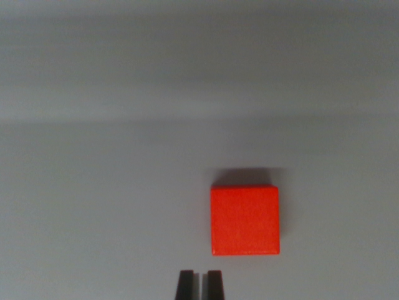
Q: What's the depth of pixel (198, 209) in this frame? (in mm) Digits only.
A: 270
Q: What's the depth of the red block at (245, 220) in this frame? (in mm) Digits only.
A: 250
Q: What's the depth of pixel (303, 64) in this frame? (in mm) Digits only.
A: 268
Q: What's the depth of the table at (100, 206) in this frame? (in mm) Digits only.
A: 269
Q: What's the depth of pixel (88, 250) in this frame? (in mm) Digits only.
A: 269
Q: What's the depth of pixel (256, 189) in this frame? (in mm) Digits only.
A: 251
